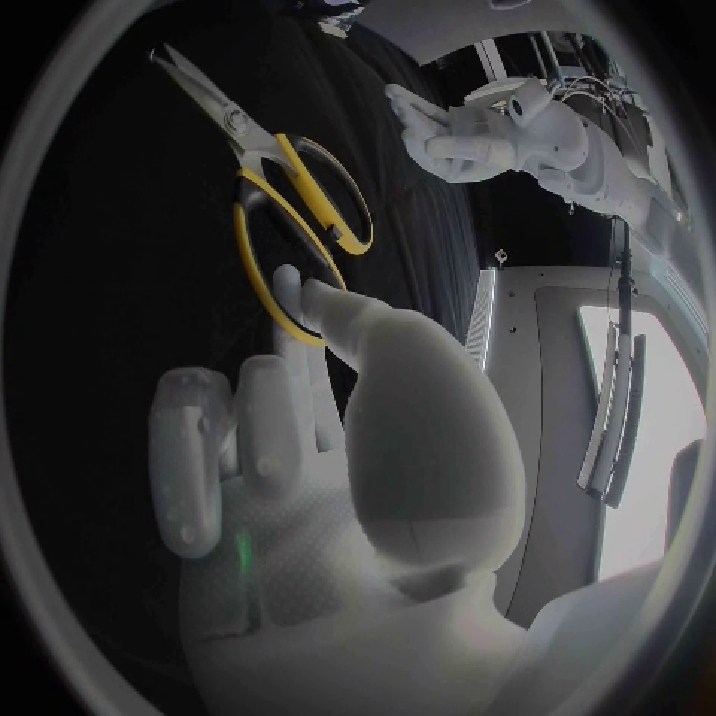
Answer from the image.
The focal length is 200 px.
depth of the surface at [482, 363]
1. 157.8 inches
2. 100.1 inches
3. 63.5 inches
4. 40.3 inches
3. 63.5 inches

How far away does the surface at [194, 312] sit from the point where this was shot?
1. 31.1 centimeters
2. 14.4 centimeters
1. 31.1 centimeters

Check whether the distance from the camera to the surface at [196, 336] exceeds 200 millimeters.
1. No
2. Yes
2. Yes

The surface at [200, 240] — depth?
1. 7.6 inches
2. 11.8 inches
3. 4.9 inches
2. 11.8 inches

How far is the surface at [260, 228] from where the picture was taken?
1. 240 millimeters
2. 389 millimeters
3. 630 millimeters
2. 389 millimeters

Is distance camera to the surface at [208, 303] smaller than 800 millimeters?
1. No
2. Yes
2. Yes

